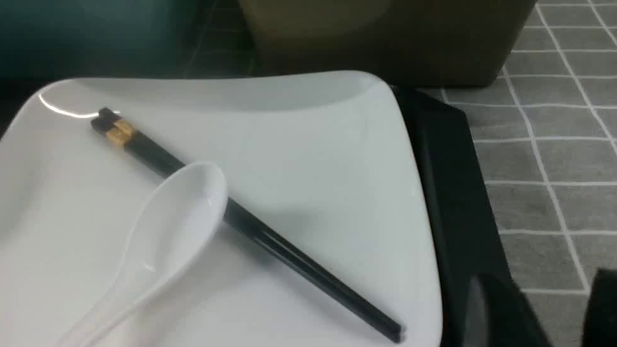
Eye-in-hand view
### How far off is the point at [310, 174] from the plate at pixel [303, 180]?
7 mm

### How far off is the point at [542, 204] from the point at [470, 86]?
120 mm

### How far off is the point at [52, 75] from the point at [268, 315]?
267 mm

